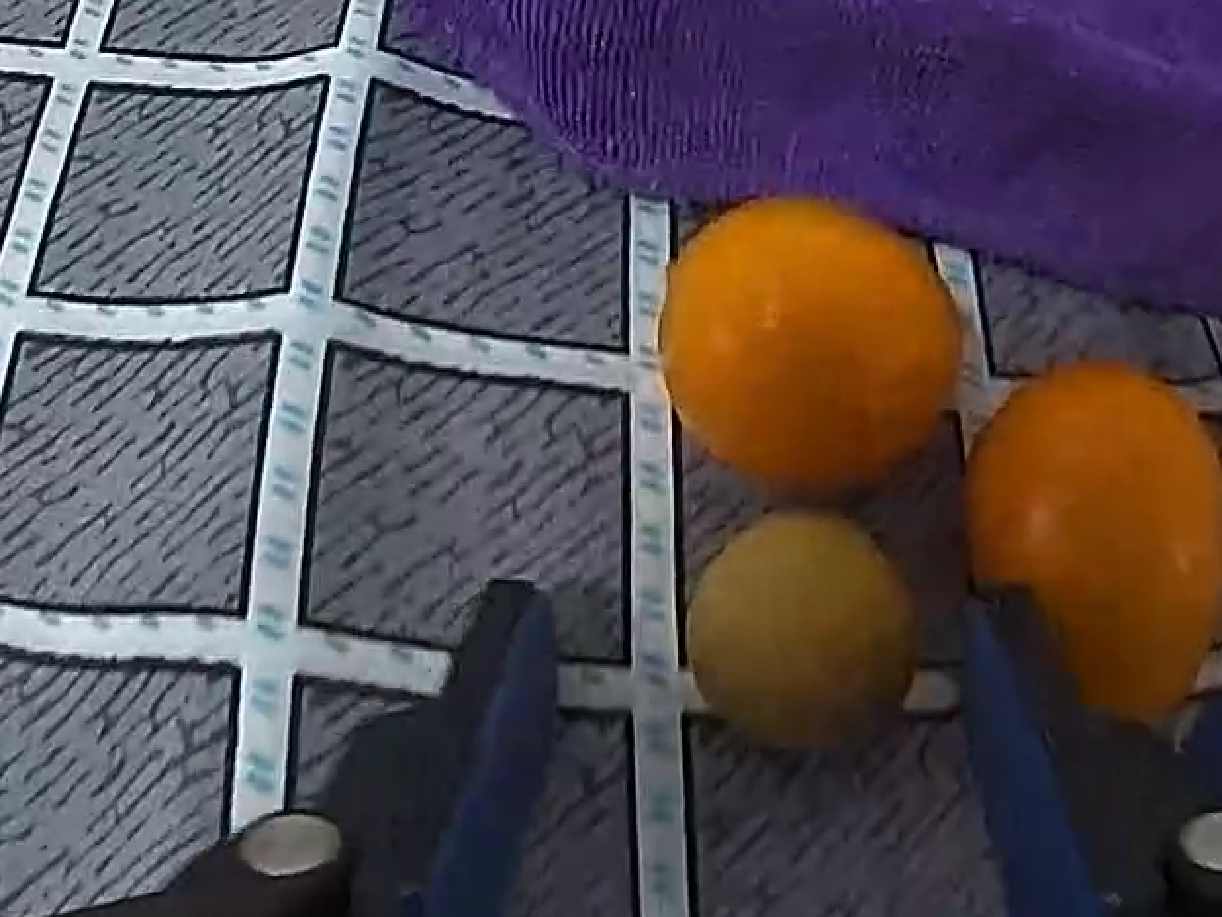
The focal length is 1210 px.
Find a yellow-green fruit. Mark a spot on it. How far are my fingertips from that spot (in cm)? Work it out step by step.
Where the fingertips would meet: pixel (755, 620), depth ≈ 13.1 cm
Yellow-green fruit: pixel (801, 626), depth ≈ 11.6 cm
Ahead = object depth − fingertip depth = 11.6 − 13.1 = -1.5 cm
Right of the fingertips ≈ 0.5 cm
Down from the fingertips ≈ -0.3 cm
Total distance = √(ahead² + right² + down²) = √((-1.5)² + 0.5² + (-0.3)²) = 1.6 cm
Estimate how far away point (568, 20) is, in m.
0.14
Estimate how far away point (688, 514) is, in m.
0.14
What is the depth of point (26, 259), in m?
0.13
